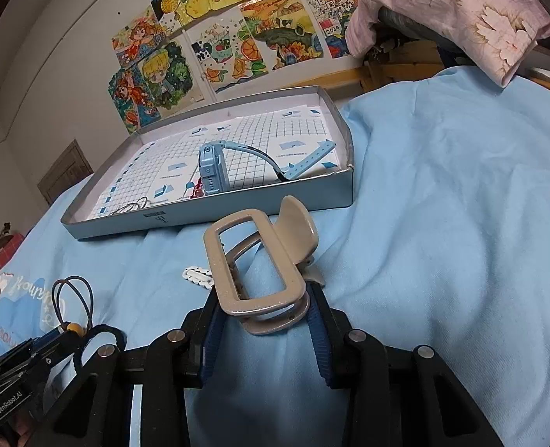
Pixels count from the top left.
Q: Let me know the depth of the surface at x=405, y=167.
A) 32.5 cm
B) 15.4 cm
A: B)
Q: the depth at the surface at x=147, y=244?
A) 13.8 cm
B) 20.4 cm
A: B)
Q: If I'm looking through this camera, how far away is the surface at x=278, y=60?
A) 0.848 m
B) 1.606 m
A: A)
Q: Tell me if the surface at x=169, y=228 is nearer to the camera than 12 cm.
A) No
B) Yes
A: A)
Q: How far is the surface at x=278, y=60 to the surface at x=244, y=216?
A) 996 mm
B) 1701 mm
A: A)
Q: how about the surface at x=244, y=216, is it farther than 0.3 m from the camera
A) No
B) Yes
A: A)
